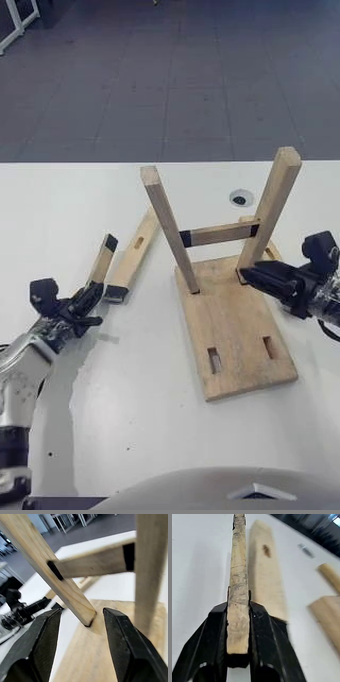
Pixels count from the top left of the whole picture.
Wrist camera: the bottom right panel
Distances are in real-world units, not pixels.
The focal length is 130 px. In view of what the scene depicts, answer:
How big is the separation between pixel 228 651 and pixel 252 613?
0.024 meters

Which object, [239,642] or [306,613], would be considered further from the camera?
[306,613]

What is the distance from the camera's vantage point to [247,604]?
3.05 inches

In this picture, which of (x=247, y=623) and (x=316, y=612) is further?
(x=316, y=612)

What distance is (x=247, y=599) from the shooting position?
0.263 feet

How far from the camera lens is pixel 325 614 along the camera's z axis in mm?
207

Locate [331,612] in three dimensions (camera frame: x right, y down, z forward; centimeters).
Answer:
(10.8, 2.1, 20.2)

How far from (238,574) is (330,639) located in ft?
0.561

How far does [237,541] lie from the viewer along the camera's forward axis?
11.9 centimetres

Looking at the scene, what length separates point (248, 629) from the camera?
0.219 feet

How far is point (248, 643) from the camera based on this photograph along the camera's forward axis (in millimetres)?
63

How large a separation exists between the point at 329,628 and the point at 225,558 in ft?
0.570

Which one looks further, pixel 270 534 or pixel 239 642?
pixel 270 534

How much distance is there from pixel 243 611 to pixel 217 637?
0.021 meters

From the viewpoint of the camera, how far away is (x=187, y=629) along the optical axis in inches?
3.75

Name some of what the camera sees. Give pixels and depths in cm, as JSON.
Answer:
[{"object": "thin loose crossbar", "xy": [238, 574], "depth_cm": 9.5}]

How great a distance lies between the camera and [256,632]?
0.203ft

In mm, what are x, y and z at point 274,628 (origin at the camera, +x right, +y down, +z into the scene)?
(9, 15, 67)
